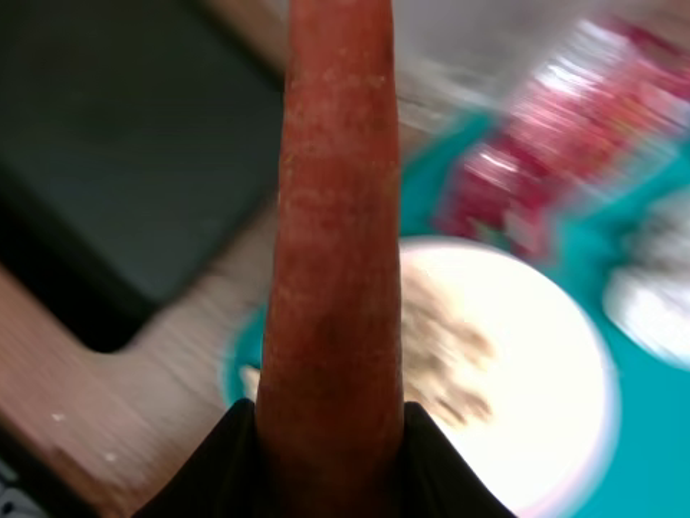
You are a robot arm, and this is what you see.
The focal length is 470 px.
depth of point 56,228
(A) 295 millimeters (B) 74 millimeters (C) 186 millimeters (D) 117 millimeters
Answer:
(A) 295 millimeters
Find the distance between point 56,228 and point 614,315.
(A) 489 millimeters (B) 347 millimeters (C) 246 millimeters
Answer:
(B) 347 millimeters
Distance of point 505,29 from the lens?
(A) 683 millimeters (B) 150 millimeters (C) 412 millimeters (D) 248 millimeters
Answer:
(D) 248 millimeters
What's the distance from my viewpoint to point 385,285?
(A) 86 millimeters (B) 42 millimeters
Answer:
(A) 86 millimeters
